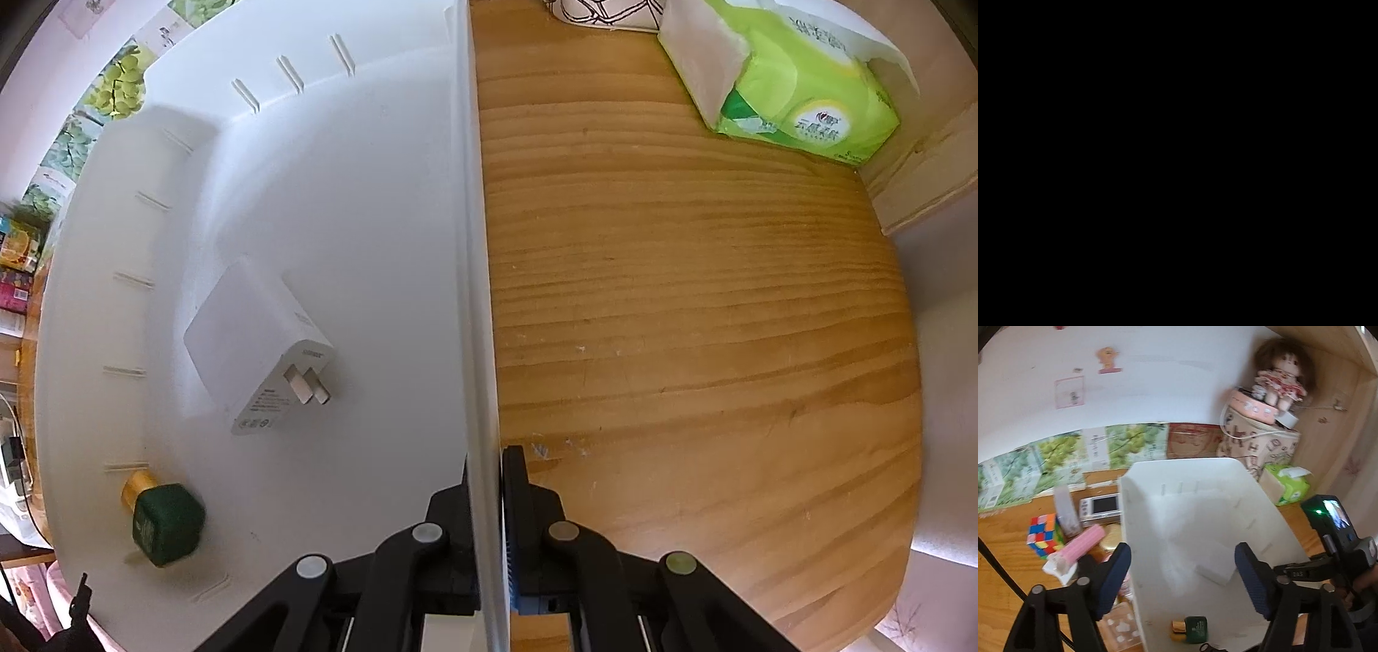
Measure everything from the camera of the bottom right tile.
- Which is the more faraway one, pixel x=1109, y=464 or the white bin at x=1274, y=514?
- pixel x=1109, y=464
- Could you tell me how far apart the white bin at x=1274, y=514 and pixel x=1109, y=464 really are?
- 417mm
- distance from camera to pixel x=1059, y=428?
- 345mm
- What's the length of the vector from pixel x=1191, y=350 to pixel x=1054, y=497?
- 436mm
